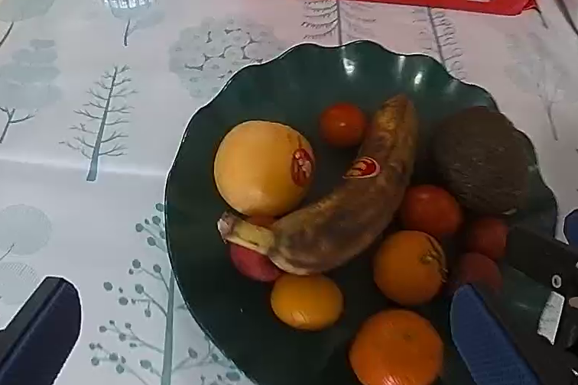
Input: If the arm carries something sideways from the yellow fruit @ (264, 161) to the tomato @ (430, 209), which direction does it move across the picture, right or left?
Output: Right
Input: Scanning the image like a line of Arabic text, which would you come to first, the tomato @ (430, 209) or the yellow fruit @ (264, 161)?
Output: The tomato
